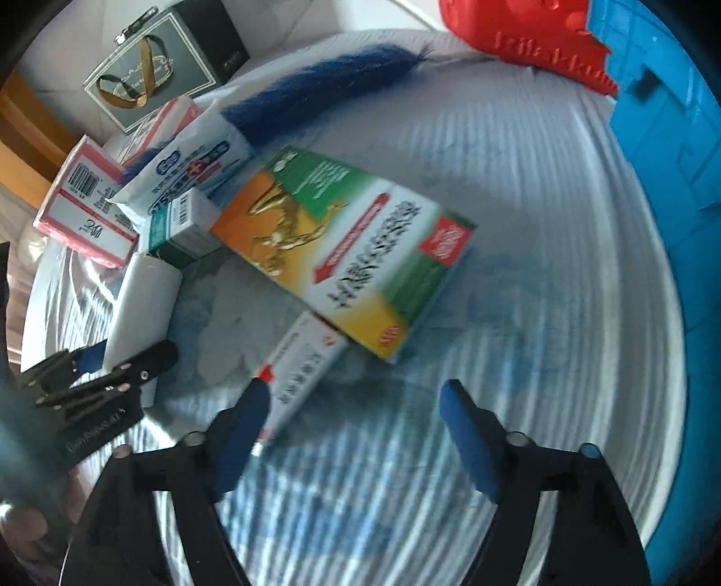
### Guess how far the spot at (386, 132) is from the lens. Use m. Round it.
Measured from the camera, the spot at (386, 132) is 0.20 metres away.

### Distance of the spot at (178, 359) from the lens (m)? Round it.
From where the picture was taken, the spot at (178, 359) is about 0.17 metres away.

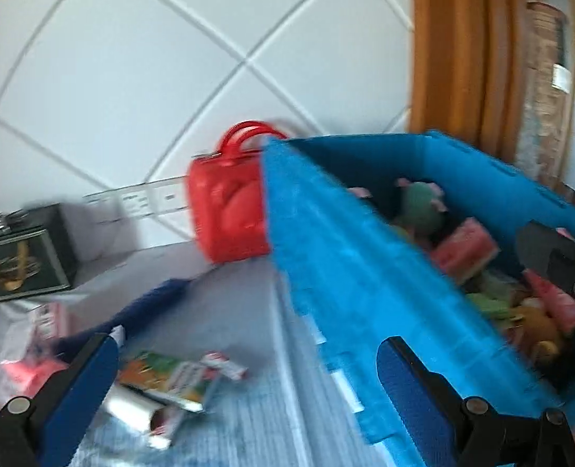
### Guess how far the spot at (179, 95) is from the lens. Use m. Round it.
Measured from the camera, the spot at (179, 95) is 0.61 metres away.

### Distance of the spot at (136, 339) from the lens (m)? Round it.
From where the picture was taken, the spot at (136, 339) is about 0.51 metres away.

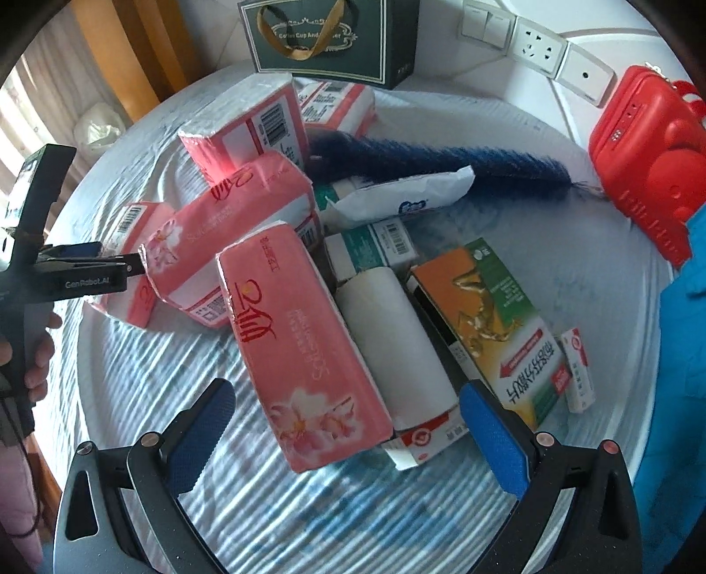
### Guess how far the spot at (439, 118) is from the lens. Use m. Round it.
Measured from the camera, the spot at (439, 118) is 0.31 metres away.

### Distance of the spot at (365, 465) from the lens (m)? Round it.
From where the picture was taken, the spot at (365, 465) is about 0.17 metres away.

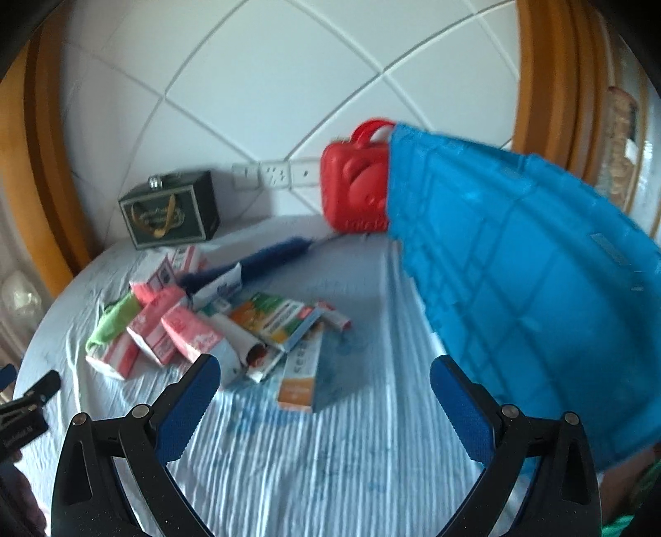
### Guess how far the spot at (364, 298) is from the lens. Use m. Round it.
Measured from the camera, the spot at (364, 298) is 0.48 metres away.

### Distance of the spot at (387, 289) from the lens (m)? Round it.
From where the picture was taken, the spot at (387, 289) is about 0.49 metres away.

